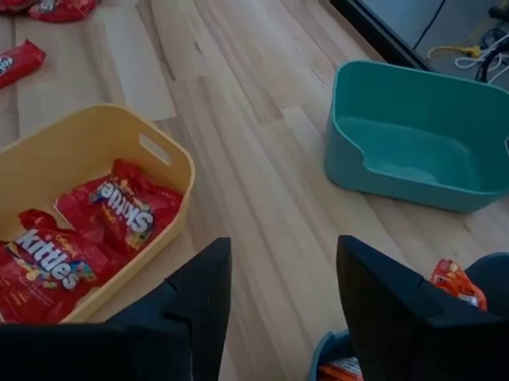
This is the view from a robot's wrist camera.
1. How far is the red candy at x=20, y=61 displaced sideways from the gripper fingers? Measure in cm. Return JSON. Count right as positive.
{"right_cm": -22.4}
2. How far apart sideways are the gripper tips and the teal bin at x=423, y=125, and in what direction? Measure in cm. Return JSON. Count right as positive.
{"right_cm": 15.7}
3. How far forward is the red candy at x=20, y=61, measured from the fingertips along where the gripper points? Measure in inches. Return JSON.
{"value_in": 10.0}
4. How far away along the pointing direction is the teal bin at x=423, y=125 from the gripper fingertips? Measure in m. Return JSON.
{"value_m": 0.228}
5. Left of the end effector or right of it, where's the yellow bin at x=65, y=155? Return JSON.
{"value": "left"}
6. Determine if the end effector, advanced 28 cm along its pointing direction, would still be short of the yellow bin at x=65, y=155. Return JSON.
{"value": false}
